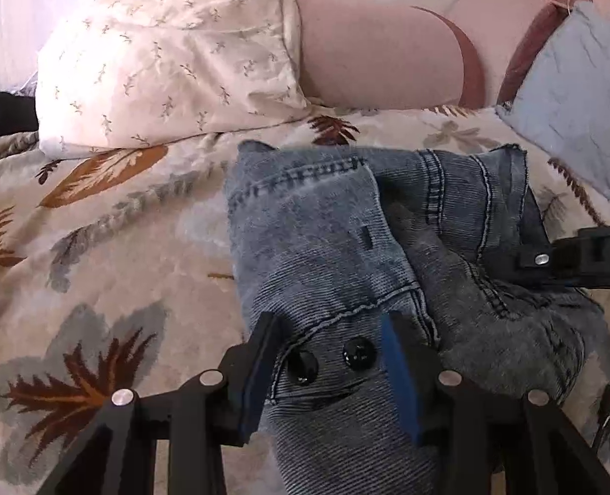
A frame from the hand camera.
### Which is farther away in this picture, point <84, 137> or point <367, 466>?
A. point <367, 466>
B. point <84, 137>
B

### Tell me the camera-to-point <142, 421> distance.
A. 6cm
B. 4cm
A

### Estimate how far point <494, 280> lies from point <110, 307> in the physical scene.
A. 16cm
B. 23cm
B

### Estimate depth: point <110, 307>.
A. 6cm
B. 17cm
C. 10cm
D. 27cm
B

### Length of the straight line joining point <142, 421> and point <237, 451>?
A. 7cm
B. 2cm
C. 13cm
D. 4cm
A

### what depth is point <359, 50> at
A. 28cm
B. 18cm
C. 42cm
C

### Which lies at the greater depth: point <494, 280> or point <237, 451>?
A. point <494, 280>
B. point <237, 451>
A

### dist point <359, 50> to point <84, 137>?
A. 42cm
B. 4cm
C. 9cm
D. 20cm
A

